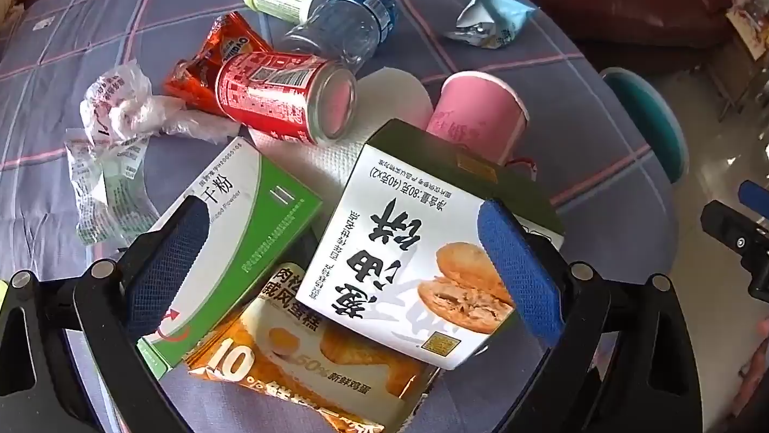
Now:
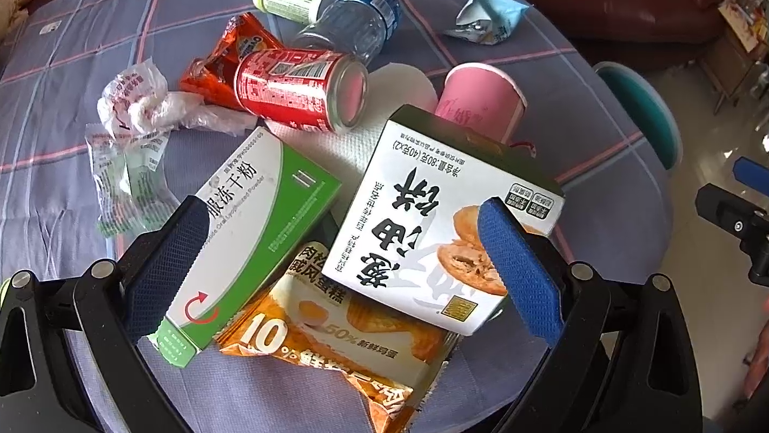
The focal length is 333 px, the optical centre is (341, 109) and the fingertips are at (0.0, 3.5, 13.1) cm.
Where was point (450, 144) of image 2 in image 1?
[435, 174]
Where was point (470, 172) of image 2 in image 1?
[456, 206]
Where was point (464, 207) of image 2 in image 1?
[449, 243]
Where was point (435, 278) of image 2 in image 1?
[415, 313]
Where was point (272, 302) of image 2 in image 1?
[242, 327]
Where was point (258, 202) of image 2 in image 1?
[233, 219]
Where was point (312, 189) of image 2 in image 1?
[290, 207]
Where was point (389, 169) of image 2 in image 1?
[366, 198]
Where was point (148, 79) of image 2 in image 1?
[130, 82]
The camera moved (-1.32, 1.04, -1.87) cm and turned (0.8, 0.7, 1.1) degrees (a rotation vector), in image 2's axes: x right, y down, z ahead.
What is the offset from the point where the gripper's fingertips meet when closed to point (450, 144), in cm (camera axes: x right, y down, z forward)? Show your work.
In image 1: (435, 174)
Lens distortion: small
Without the rotation = (435, 174) rotated by (-0.8, -0.7, -1.1) degrees = (432, 177)
Disparity in y = 177 - 144 = 33 px
Pixels from centre = 177 - 109 = 68 px
Depth = (focal length * move down - pixels from centre * move ahead) / disparity = (333 * 1.04 - 68 * (-1.87)) / 33 = (346.32 - (-127.16)) / 33 = 473.48 / 33 = 14.3 cm
Right of the camera ~ 4.9 cm
Down from the camera ~ 1.6 cm
Offset = (right, down, depth) - fingertips = (4.9, 1.6, 14.3) - (0.0, 3.5, 13.1) = (4.9, -1.9, 1.2) cm
Between the fingers? no
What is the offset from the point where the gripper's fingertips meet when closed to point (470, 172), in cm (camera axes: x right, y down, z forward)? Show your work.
In image 1: (456, 206)
Lens distortion: small
Without the rotation = (456, 206) rotated by (-0.8, -0.7, -1.1) degrees = (454, 208)
Disparity in y = 208 - 172 = 36 px
Pixels from centre = 208 - 109 = 99 px
Depth = (focal length * move down - pixels from centre * move ahead) / disparity = (333 * 1.04 - 99 * (-1.87)) / 36 = (346.32 - (-185.13)) / 36 = 531.45 / 36 = 14.8 cm
Right of the camera ~ 6.1 cm
Down from the camera ~ 3.0 cm
Offset = (right, down, depth) - fingertips = (6.1, 3.0, 14.8) - (0.0, 3.5, 13.1) = (6.1, -0.5, 1.7) cm
Between the fingers? no
